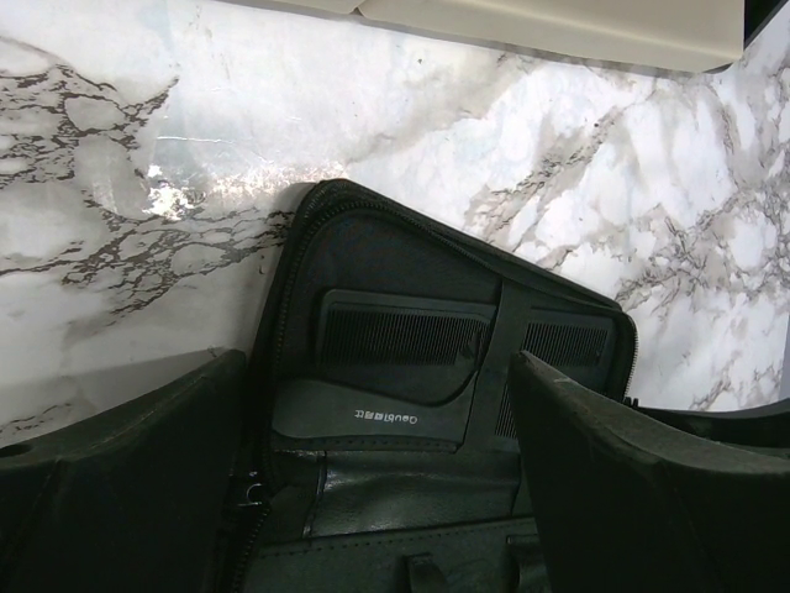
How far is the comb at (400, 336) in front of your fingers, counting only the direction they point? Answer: Approx. 2.3cm.
